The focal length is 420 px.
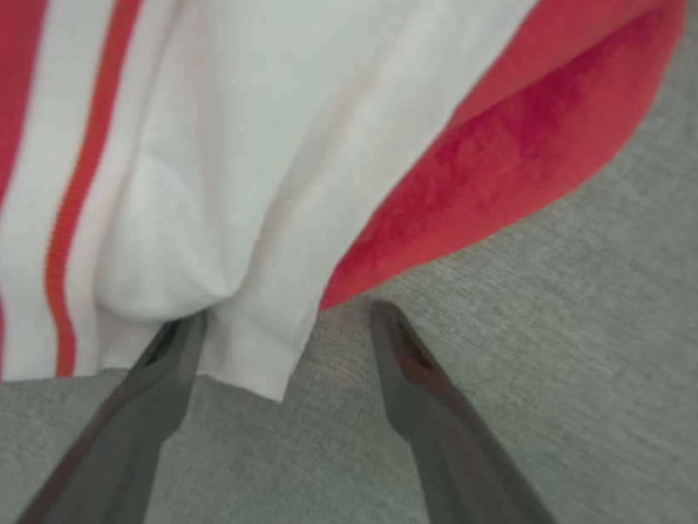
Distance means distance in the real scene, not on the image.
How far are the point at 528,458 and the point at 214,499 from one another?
0.088 metres

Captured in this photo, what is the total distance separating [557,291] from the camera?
11.3 cm

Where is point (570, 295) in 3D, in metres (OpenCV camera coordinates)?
(0.053, 0.008, 0.113)

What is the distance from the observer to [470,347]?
0.112 m

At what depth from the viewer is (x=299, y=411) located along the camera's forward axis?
0.381 ft

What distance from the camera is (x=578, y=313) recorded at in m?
0.113

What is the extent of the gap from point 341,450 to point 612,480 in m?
0.069

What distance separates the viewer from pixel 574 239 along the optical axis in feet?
0.363

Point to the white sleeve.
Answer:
[255,138]

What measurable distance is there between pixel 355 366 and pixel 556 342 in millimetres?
50

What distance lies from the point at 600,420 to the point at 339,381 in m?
0.066

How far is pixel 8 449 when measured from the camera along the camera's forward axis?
0.107 m

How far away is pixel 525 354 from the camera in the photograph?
4.47 inches

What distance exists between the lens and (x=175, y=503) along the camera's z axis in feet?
0.383

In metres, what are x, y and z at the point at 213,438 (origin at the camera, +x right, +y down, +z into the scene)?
(-0.039, 0.052, 0.115)
